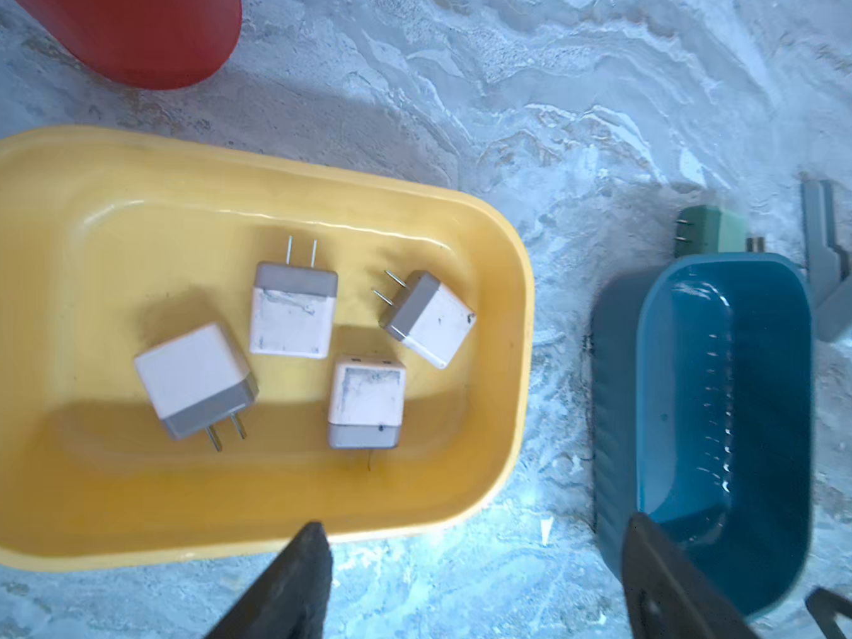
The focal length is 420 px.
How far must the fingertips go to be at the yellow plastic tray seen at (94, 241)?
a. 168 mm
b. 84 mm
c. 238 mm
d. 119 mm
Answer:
c.
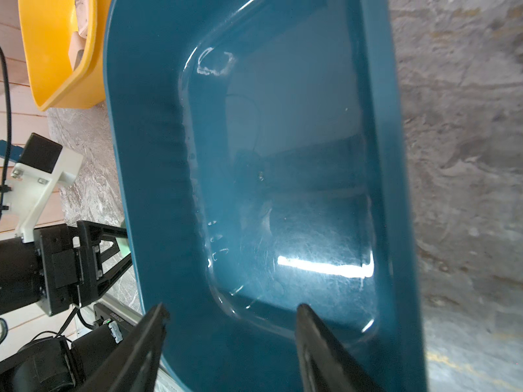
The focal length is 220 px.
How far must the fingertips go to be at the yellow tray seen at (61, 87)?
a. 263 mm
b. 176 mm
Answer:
a.
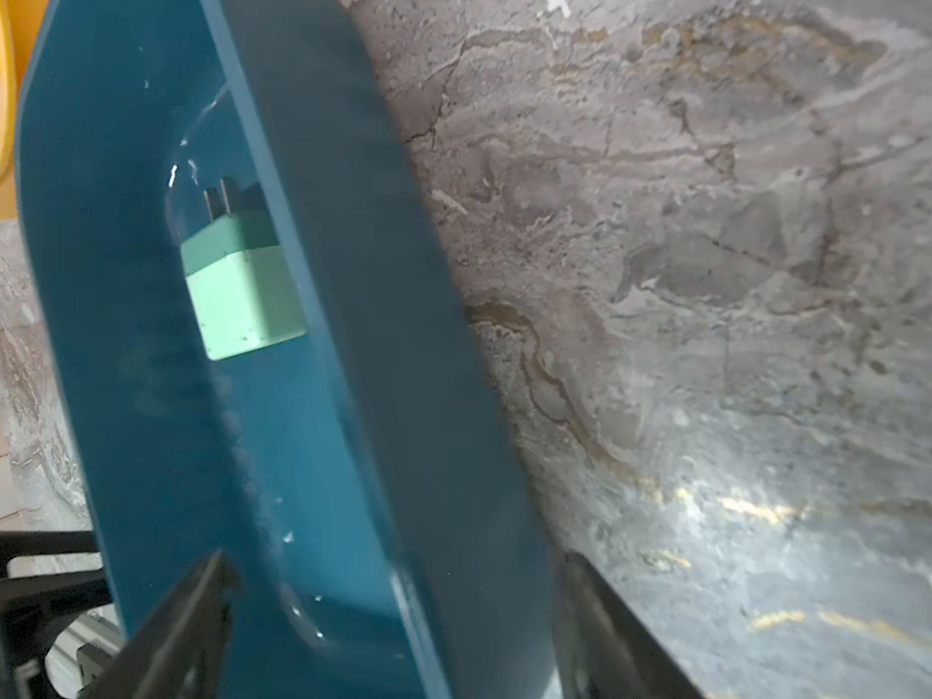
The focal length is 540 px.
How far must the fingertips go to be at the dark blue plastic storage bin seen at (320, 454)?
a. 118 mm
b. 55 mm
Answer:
a.
